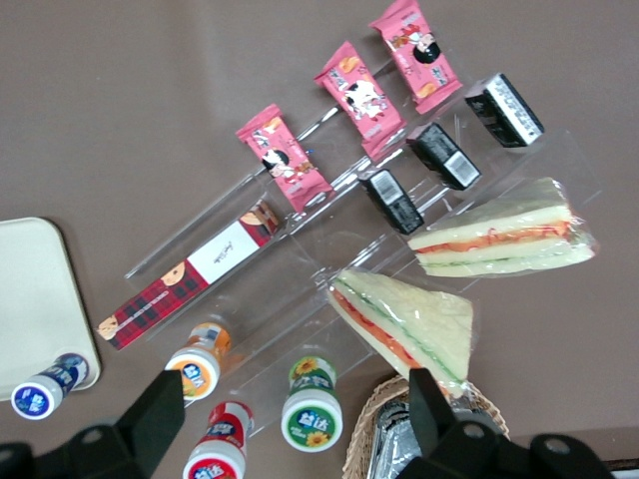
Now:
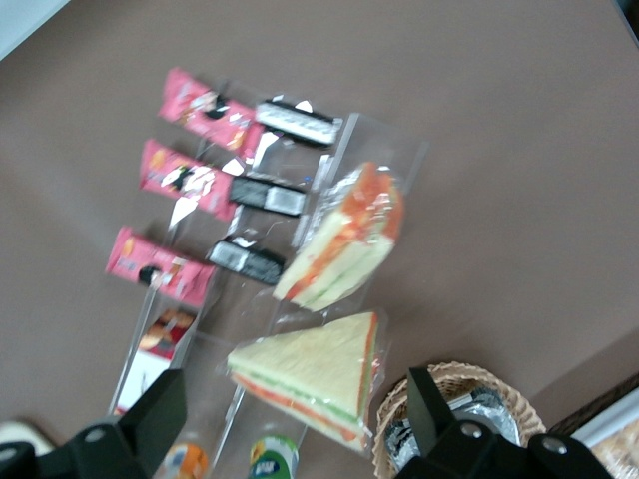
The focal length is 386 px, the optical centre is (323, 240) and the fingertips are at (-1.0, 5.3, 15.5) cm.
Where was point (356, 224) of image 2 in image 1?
[570, 226]
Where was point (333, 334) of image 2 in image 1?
[443, 302]
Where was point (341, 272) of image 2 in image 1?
[508, 257]
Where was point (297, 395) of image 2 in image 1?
[405, 337]
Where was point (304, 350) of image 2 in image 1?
[417, 302]
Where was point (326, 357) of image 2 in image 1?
[440, 319]
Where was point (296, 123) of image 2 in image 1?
[512, 110]
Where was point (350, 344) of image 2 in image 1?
[459, 318]
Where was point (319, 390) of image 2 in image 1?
[434, 342]
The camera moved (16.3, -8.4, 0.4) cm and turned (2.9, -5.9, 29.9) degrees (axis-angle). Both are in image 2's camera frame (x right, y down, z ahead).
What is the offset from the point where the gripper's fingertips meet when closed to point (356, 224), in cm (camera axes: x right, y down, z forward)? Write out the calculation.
Same point in image 1: (570, 226)
Lens distortion: small
Without the rotation = (570, 226) rotated by (-2.9, 5.9, -29.9) degrees = (587, 105)
Disparity in x = 587 - 356 = 231 px
Pixels from centre = 587 - 323 = 264 px
Depth = (focal length * move right - pixels from centre * move ahead) / disparity = (386 * 16.3 - 264 * 0.4) / 231 = (6291.8 - 105.6) / 231 = 6186.2 / 231 = 26.8 cm
Right of the camera = (x - centre x) * depth / focal length = (356 - 323) * 26.8 / 386 = 2.3 cm
Down from the camera = (y - centre y) * depth / focal length = (224 - 240) * 26.8 / 386 = -1.1 cm
From the fingertips = (right, down, depth) - fingertips = (2.3, -1.1, 26.8) - (-1.0, 5.3, 15.5) = (3.3, -6.4, 11.3) cm
Between the fingers? no
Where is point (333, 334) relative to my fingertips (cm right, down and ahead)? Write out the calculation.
Same point in image 1: (443, 302)
Lens distortion: small
Without the rotation = (443, 302) rotated by (-2.9, 5.9, -29.9) degrees = (508, 242)
Disparity in x = 508 - 333 = 175 px
Pixels from centre = 508 - 323 = 185 px
Depth = (focal length * move right - pixels from centre * move ahead) / disparity = (386 * 16.3 - 185 * 0.4) / 175 = (6291.8 - 74) / 175 = 6217.8 / 175 = 35.5 cm
Right of the camera ~ 0.9 cm
Down from the camera ~ 8.8 cm
From the fingertips = (right, down, depth) - fingertips = (0.9, 8.8, 35.5) - (-1.0, 5.3, 15.5) = (1.9, 3.5, 20.0) cm
Between the fingers? no
